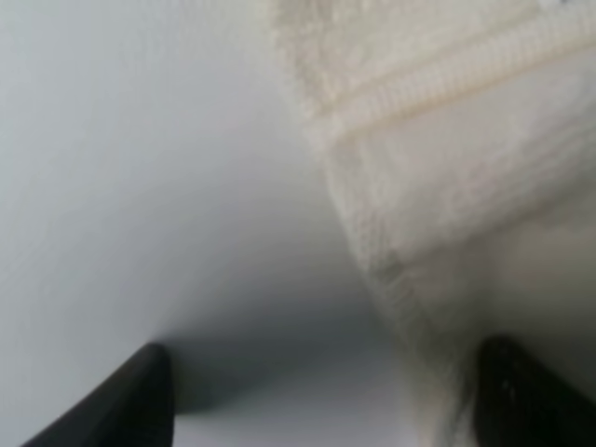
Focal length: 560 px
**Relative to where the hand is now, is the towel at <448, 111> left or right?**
right

